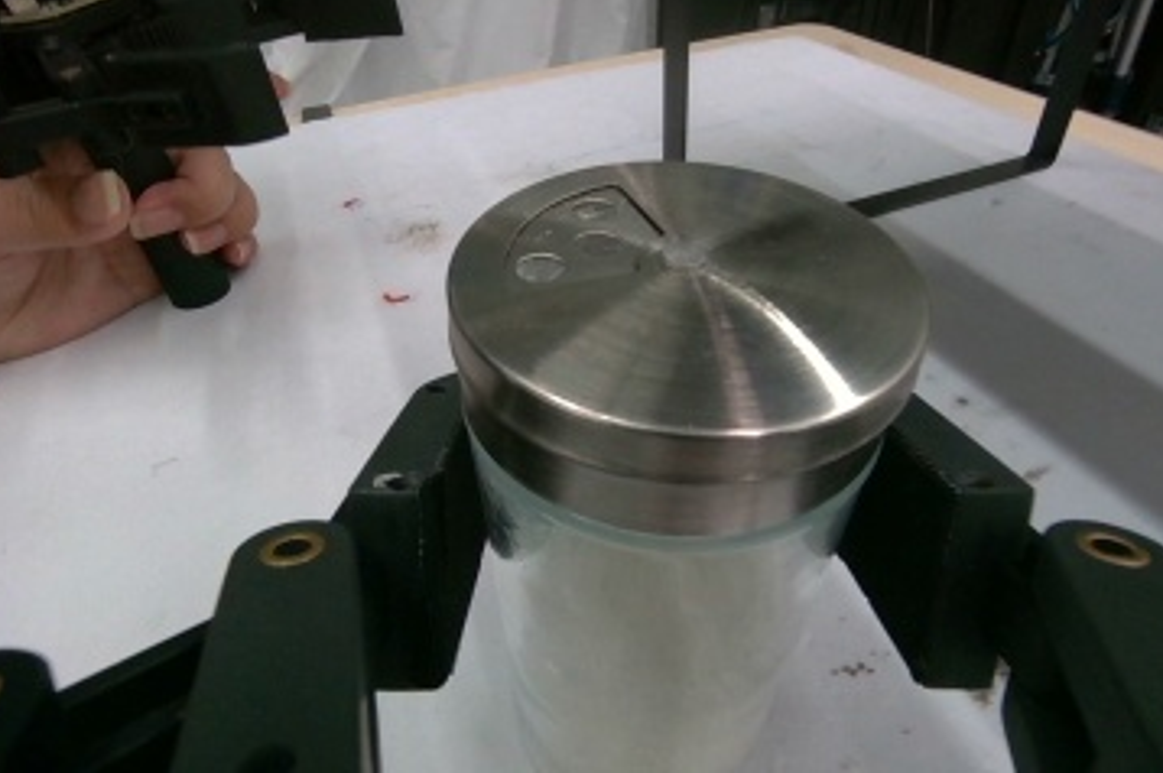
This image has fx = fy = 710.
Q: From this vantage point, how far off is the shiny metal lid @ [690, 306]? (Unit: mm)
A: Approx. 56 mm
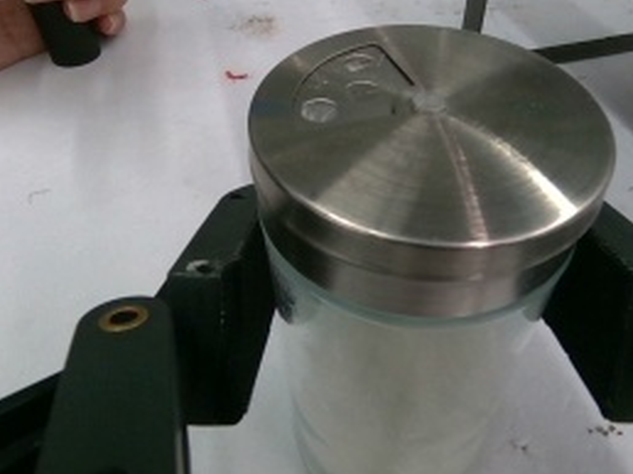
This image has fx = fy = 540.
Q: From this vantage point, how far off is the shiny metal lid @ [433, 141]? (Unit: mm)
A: Approx. 56 mm
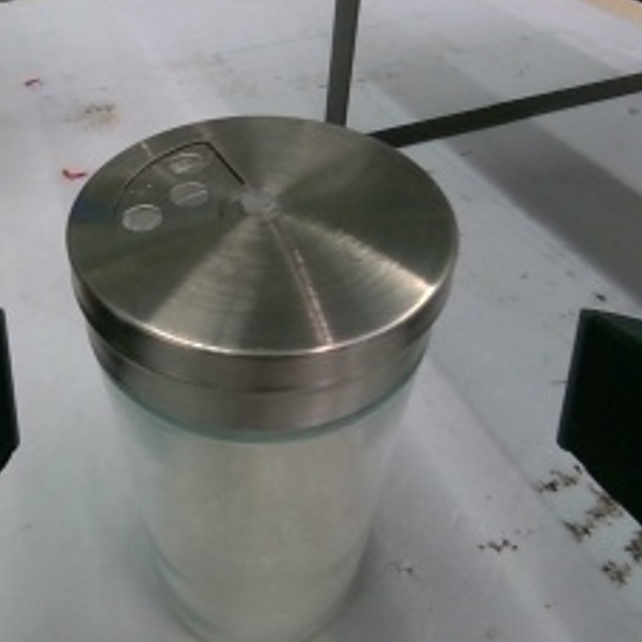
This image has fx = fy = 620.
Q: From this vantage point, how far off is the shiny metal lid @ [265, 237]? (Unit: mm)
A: Approx. 74 mm
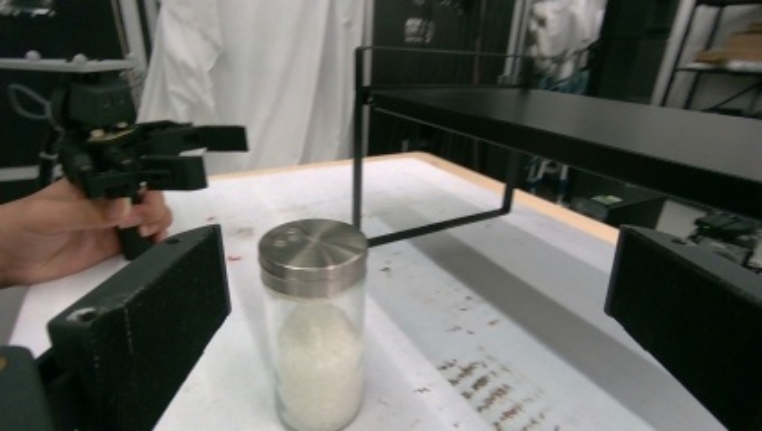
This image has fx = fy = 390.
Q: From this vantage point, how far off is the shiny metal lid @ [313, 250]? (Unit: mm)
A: Approx. 168 mm
